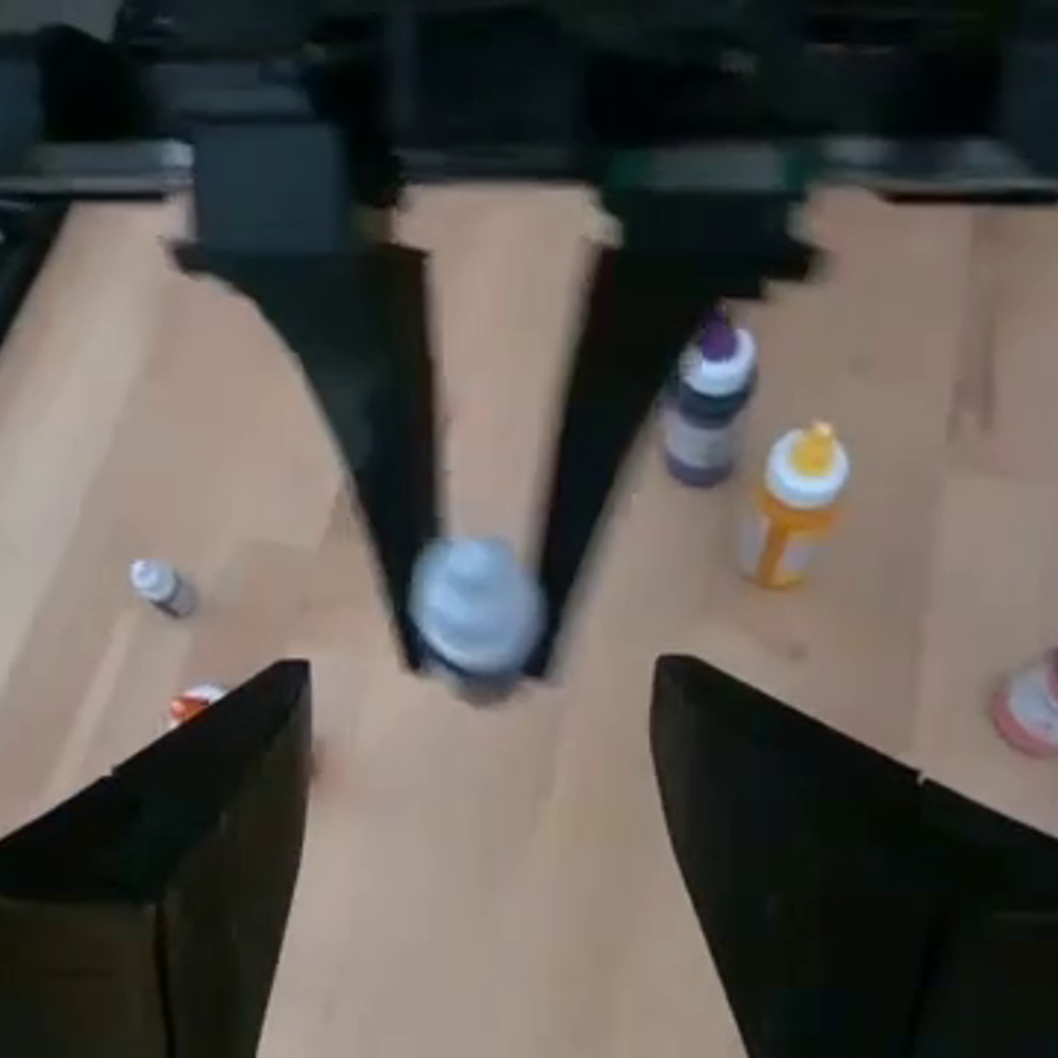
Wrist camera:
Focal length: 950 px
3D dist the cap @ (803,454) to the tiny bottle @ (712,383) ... 0.051m
